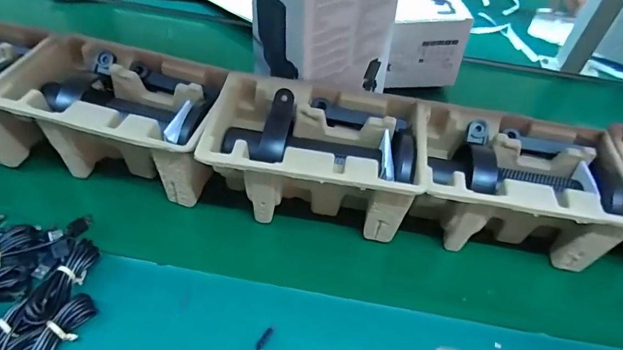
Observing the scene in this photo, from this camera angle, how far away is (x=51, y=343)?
1.230ft

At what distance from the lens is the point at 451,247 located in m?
0.495

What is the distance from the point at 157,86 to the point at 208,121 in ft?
0.403

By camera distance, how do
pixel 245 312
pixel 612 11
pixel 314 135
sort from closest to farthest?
pixel 245 312 < pixel 314 135 < pixel 612 11

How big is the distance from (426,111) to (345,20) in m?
0.139

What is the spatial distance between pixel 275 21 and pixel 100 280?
342mm

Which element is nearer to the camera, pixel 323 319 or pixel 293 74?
pixel 323 319

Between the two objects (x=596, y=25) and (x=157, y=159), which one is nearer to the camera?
(x=157, y=159)

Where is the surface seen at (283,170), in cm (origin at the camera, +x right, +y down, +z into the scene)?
(-2.7, -0.4, 41.8)

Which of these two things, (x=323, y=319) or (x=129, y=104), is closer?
(x=323, y=319)

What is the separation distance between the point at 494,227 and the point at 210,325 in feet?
1.117

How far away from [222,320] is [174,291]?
2.29 inches

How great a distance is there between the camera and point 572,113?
0.814m

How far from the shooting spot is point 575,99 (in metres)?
0.800

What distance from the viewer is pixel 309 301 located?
0.470 metres

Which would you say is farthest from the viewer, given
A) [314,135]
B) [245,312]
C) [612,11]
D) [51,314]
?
[612,11]

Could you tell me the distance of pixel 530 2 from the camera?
3.118 ft

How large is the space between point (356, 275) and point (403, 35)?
34.7 centimetres

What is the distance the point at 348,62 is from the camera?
1.787ft

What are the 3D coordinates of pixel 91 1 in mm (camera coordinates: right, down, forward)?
(-417, -328, 835)

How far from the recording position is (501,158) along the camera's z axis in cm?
48.5

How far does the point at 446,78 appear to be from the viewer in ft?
2.233

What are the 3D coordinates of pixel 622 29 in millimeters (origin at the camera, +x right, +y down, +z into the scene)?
(546, -254, 773)
